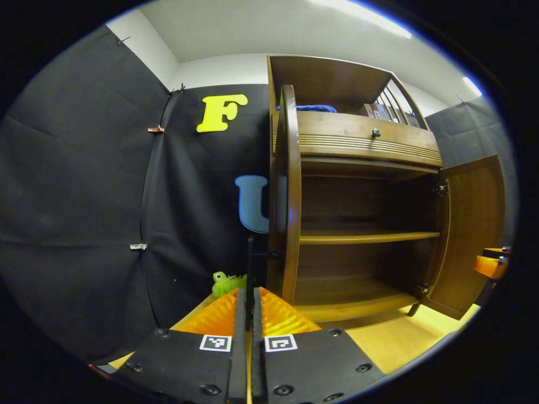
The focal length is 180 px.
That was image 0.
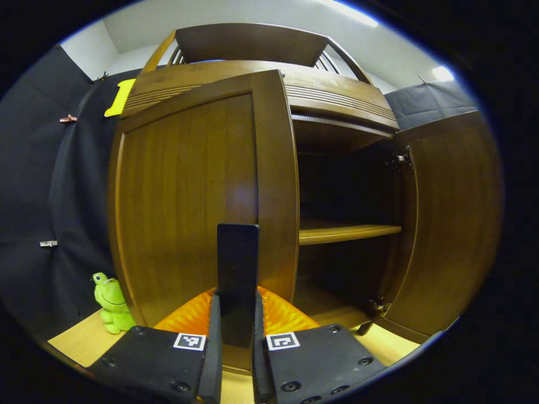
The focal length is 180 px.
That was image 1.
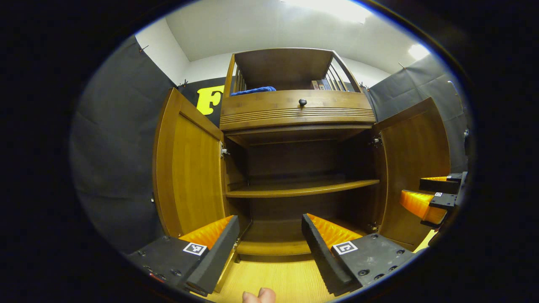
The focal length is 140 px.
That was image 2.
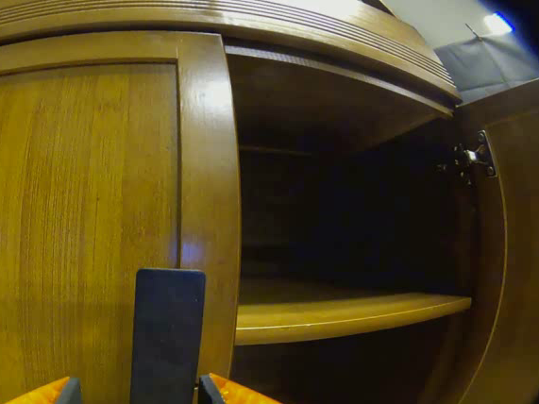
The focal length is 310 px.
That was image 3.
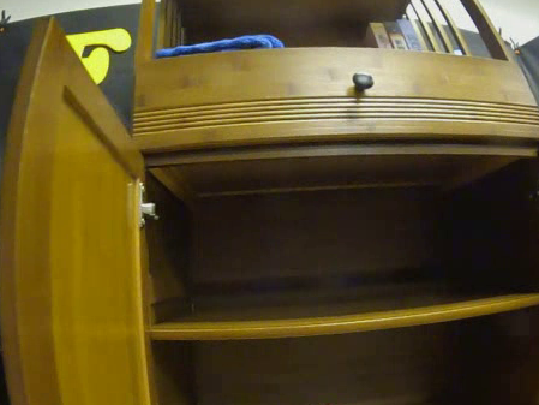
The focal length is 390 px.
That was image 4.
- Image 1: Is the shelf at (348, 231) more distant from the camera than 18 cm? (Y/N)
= Y
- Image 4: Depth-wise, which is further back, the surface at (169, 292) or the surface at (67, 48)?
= surface at (169, 292)
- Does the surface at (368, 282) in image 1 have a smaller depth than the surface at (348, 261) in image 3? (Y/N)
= Y
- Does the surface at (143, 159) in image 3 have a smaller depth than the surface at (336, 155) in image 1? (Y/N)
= Y
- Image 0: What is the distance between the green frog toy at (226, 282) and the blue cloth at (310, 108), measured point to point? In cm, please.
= 68.9
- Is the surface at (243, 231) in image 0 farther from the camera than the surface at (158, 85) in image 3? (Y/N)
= Y
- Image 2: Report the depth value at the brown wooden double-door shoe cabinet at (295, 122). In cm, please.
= 41.4
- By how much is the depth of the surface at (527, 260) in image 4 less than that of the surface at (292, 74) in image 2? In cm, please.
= 27.6
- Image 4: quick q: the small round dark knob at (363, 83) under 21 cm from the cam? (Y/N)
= N
